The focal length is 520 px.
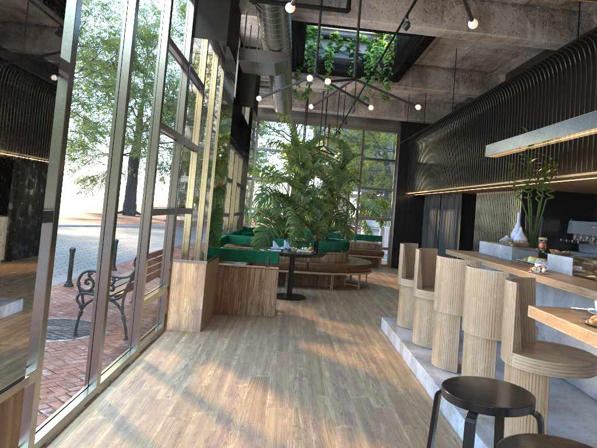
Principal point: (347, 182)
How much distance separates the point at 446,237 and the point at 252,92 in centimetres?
534

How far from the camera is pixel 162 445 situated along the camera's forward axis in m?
3.05

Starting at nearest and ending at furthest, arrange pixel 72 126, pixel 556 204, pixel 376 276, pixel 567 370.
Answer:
pixel 567 370 → pixel 72 126 → pixel 556 204 → pixel 376 276

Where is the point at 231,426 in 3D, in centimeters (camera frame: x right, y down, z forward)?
(-76, 159, 339)

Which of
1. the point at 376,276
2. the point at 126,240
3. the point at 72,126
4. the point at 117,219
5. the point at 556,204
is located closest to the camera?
the point at 72,126

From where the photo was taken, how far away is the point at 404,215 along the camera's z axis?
1417 centimetres

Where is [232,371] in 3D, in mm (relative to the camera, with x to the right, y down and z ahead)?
(-993, 1634, 4484)

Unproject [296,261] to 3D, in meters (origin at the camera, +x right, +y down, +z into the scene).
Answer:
(-0.93, 1.43, 9.37)

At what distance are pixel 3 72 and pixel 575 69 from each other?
5.78 metres

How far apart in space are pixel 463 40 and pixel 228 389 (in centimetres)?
675

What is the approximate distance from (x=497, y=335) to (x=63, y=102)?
3113 millimetres

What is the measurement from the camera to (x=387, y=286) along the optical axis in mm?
10495

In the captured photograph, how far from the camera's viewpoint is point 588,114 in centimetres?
447

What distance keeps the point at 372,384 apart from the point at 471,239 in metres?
7.21

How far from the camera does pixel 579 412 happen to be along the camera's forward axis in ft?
12.2

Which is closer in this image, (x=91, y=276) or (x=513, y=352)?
(x=513, y=352)

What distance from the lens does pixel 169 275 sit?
225 inches

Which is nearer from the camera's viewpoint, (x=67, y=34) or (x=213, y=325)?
(x=67, y=34)

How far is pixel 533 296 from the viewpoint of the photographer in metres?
3.37

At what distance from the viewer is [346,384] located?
436 cm

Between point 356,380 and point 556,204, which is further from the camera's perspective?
point 556,204

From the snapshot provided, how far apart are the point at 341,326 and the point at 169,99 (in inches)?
134

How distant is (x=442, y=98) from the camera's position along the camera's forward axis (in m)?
13.0
